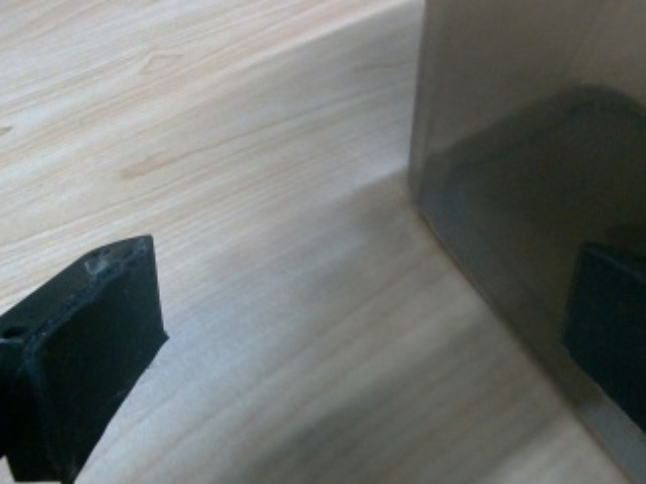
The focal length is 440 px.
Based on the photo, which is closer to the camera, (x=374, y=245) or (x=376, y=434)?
(x=376, y=434)

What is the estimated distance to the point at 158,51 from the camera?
0.721 ft

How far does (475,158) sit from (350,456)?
0.095 metres

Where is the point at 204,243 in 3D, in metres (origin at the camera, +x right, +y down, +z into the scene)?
(-0.045, 0.000, 0.167)

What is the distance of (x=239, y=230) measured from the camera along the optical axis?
169 mm

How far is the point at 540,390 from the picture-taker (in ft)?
0.463

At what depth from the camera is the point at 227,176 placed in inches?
7.16

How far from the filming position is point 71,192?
17.8 centimetres

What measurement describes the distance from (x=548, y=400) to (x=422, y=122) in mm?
98

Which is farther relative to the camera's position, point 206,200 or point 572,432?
point 206,200

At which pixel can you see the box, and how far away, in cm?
[590,142], 8.4 cm

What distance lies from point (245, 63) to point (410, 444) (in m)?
0.183

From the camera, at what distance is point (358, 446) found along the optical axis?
0.134m

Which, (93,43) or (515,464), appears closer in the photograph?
(515,464)

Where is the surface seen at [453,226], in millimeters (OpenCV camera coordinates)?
(45, -5, 152)

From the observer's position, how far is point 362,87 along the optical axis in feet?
0.674

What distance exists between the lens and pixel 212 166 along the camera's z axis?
0.184m

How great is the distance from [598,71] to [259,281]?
11.8cm
